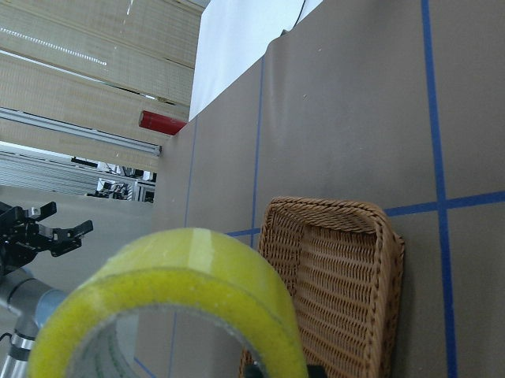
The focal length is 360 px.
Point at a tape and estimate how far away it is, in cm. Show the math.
Location: (200, 271)
Edge pixels: (62, 303), (291, 303)
Apparent size = 291 - 62 = 229 px
Physical size ≈ 7.2 cm
Distance from the camera = focal length * physical size / apparent size = 360 * 7.2 / 229 = 11.3 cm
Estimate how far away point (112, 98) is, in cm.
179.2
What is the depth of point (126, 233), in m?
1.90
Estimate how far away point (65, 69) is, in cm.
172.3
